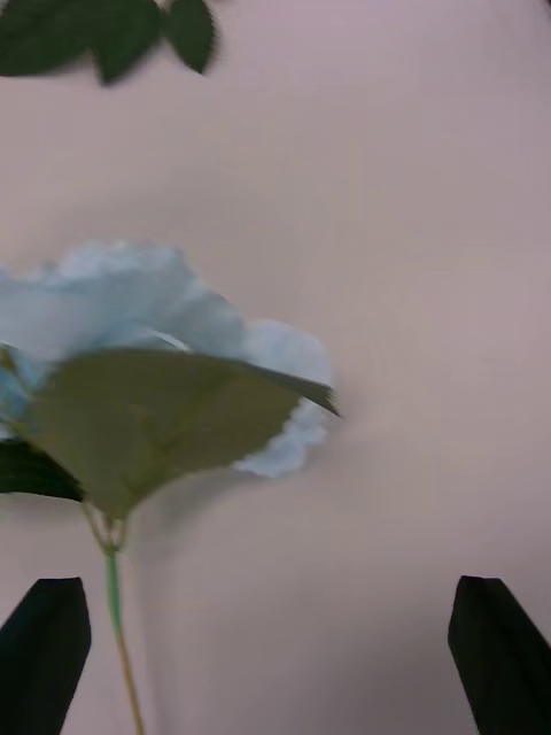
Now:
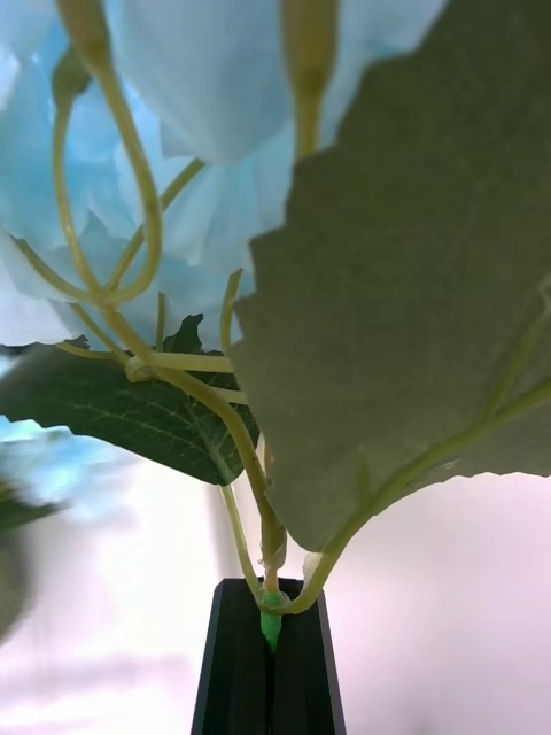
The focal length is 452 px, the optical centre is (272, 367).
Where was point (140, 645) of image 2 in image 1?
out of view
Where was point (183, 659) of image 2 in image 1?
out of view
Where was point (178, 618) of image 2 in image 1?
out of view
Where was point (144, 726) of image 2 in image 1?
out of view
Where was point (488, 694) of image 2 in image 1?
out of view
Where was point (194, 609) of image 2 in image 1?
out of view
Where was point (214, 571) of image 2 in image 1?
out of view
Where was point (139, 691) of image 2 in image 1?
out of view
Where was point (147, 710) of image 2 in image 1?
out of view
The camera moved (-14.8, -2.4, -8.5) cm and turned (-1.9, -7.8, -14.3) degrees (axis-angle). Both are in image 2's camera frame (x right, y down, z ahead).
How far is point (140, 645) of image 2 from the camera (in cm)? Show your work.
Match in image 1: out of view, so can't triangulate
Estimated depth ≈ 28.6 cm
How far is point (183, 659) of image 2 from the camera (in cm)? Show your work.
Match in image 1: out of view, so can't triangulate
Estimated depth ≈ 28.4 cm
